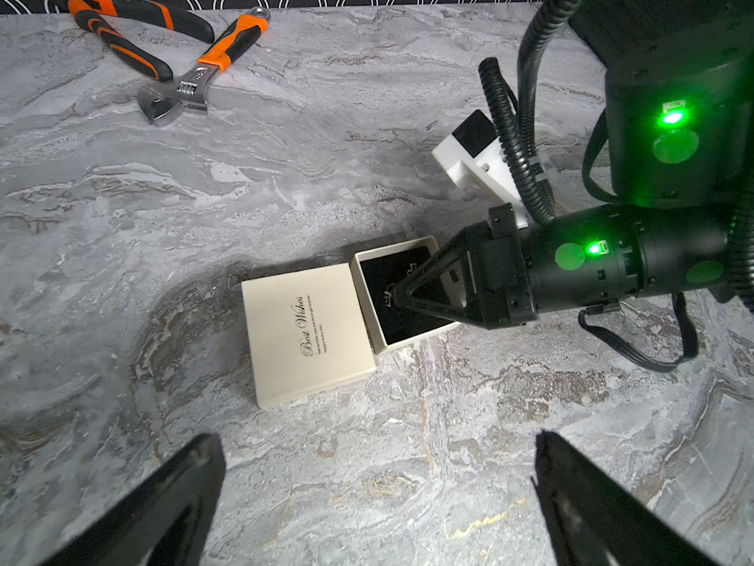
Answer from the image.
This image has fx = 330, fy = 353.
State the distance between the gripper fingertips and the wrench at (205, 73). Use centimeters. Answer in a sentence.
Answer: The Euclidean distance from the gripper fingertips to the wrench at (205, 73) is 38.5 cm.
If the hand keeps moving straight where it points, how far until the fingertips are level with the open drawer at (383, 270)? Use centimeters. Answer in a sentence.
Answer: The forward distance from the fingertips along the gripper's pointing direction to the open drawer at (383, 270) is 18.6 cm.
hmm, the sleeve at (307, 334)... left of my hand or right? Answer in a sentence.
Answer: To reach the sleeve at (307, 334), the hand has to go left.
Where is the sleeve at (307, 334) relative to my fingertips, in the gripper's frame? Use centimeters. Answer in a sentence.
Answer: The TCP reaches the sleeve at (307, 334) after a tool-frame translation of 5.0 cm left, 5.4 cm down and 12.1 cm forward.
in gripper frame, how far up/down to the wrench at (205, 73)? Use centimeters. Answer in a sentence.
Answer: In gripper coordinates, the vertical correction needed to align with the wrench at (205, 73) is 10.0 cm up.
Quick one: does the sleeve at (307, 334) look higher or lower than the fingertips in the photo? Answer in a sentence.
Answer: In the photo, the sleeve at (307, 334) appears higher than the fingertips.
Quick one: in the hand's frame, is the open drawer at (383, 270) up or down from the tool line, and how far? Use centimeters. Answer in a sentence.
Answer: The gripper's vertical error to the open drawer at (383, 270), expressed in its own frame, is 4.1 cm down.
